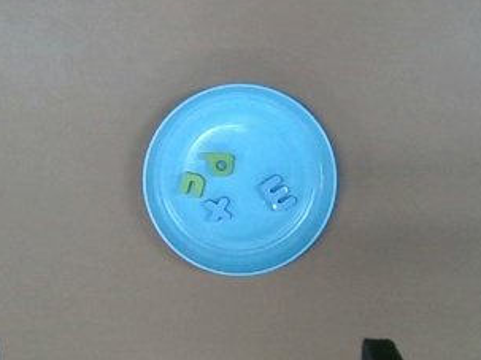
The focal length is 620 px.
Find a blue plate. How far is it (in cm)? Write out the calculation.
Location: (246, 243)
Opposite edges: (142, 180), (337, 180)
Size in the image = 337 − 142 = 195 px
Physical size ≈ 20.1 cm
Depth = focal length × physical size ÷ size in the image = 620 × 20.1 ÷ 195 = 63.9 cm
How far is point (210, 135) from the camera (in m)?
0.649
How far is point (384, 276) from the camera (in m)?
0.670
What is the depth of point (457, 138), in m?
0.658
